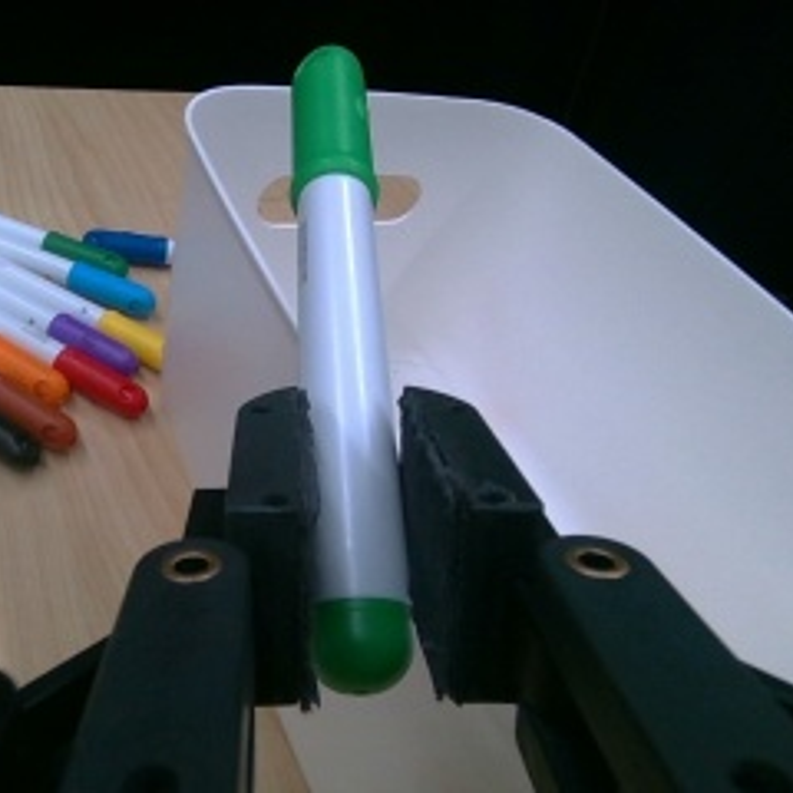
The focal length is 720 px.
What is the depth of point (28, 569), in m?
0.27
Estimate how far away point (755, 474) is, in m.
0.26
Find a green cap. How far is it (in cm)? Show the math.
Pixel: (335, 133)
Endpoints: (295, 127), (368, 127)
Span in the image = 368 - 295 = 73 px
Physical span ≈ 1.7 cm
Depth = focal length × physical span / span in the image = 720 × 1.7 / 73 = 16.8 cm
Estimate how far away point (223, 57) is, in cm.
121.2
